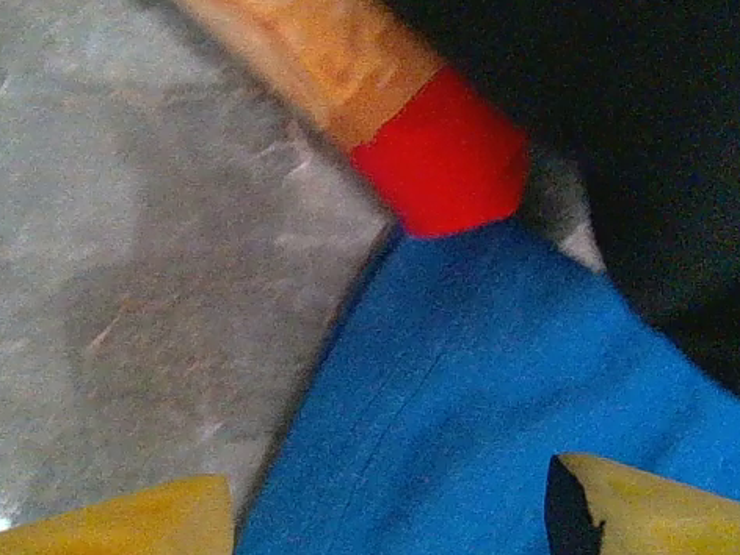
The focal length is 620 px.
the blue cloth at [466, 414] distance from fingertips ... 3.8cm
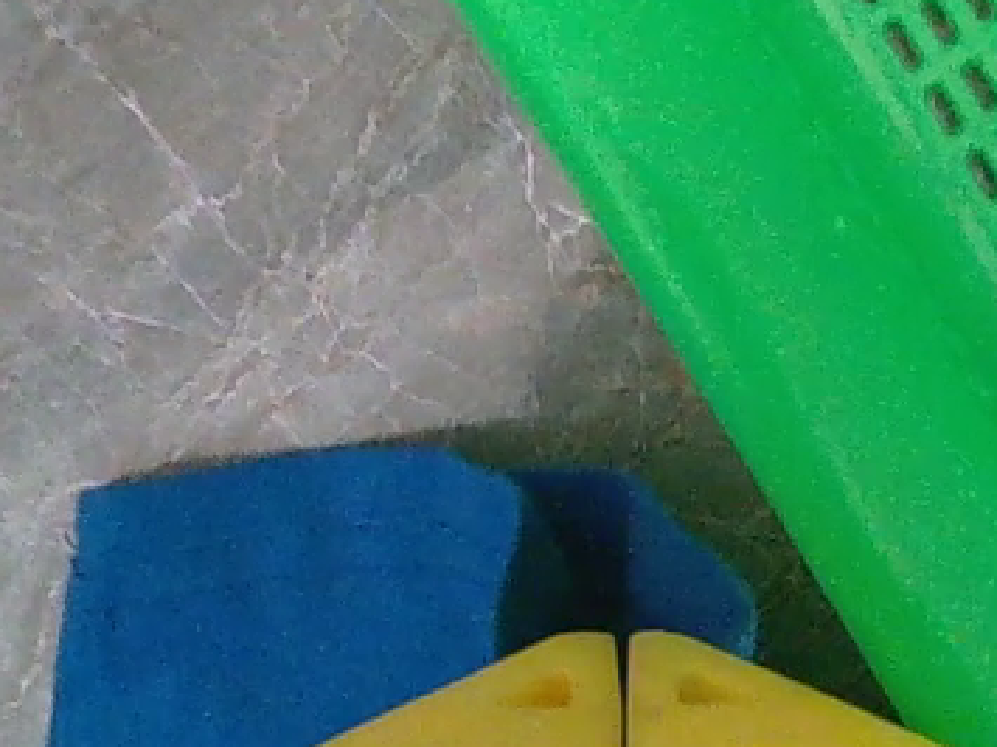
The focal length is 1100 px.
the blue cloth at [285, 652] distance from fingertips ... 10.4cm
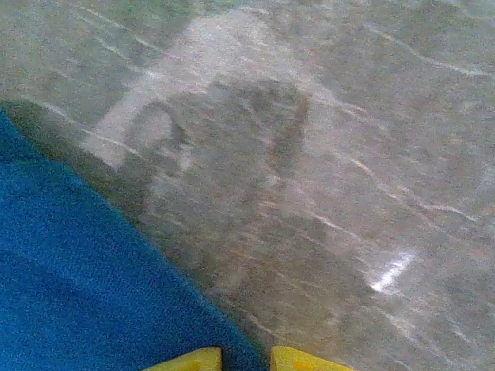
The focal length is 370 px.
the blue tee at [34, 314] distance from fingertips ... 5.3cm
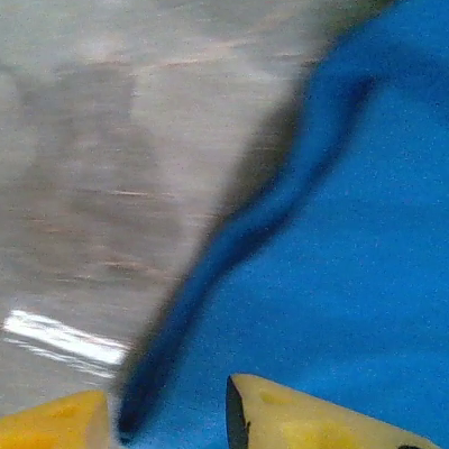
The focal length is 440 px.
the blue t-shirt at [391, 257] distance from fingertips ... 9.7cm
